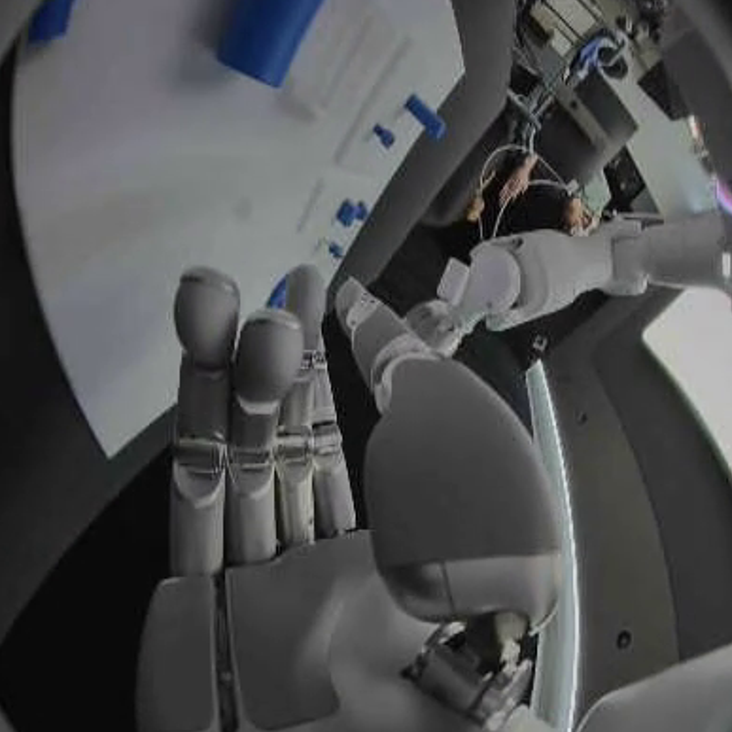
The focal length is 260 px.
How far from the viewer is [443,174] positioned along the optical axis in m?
0.554

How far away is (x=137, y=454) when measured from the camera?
228 millimetres

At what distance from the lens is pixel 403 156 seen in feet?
1.008

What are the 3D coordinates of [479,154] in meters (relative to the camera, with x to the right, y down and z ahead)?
(0.595, -0.889, 1.096)

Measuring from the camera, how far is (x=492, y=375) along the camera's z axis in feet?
6.941

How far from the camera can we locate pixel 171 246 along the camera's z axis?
4.47 inches

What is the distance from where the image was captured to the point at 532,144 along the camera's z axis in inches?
34.64

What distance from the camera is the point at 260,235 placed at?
0.189 m

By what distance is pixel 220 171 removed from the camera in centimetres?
11.3

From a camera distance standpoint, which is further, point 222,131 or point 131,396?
point 131,396

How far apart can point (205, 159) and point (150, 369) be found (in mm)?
139

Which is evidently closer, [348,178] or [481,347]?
[348,178]

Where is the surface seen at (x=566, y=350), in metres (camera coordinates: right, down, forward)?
(2.493, -0.188, 2.617)

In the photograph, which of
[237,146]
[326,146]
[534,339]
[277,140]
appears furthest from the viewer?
[534,339]

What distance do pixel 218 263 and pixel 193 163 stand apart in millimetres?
74

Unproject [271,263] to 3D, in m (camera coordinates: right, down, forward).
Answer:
(-0.094, -0.083, 0.238)

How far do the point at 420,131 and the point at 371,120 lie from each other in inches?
5.40

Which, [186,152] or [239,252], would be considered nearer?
[186,152]

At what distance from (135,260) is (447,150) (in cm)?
53.7

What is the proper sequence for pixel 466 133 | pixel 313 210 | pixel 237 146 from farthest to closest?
pixel 466 133, pixel 313 210, pixel 237 146

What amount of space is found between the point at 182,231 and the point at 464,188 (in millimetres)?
1524

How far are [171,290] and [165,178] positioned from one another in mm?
67

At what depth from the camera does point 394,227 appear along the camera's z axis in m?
0.581
